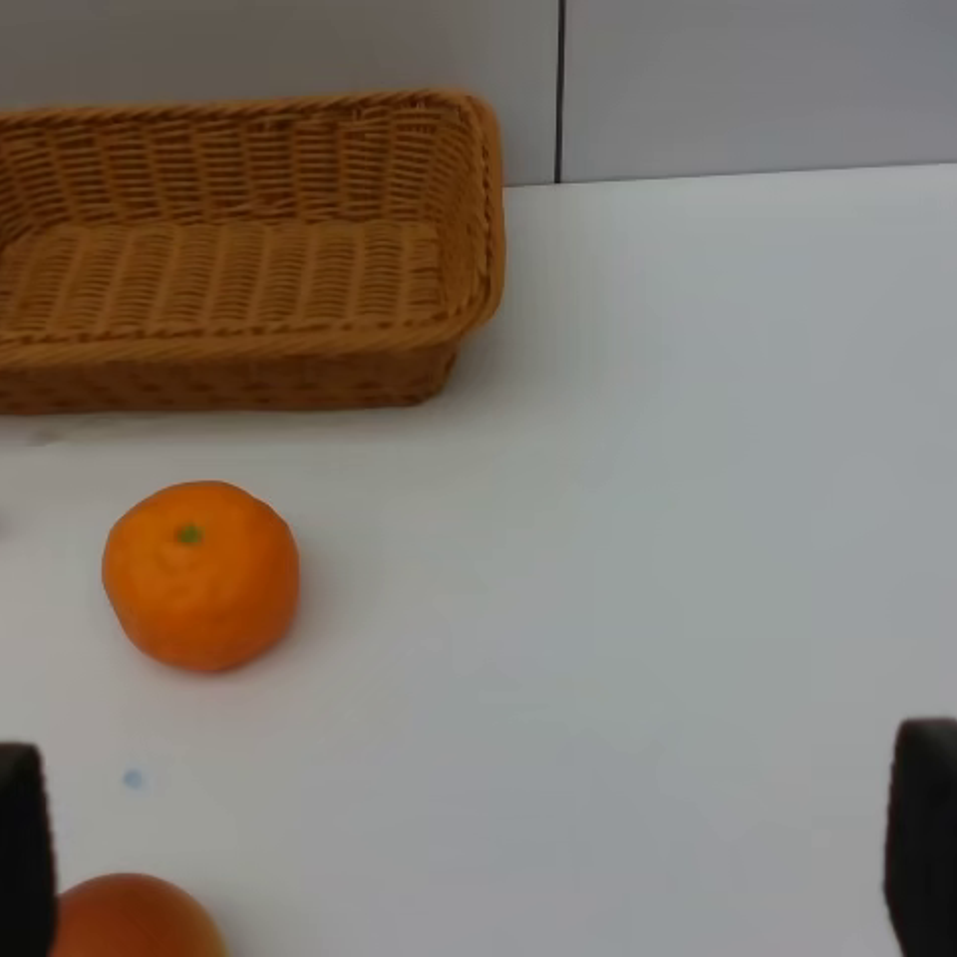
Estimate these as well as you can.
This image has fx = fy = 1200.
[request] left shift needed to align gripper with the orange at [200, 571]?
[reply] Yes.
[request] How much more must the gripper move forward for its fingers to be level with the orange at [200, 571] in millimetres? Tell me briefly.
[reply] Close to 279 millimeters.
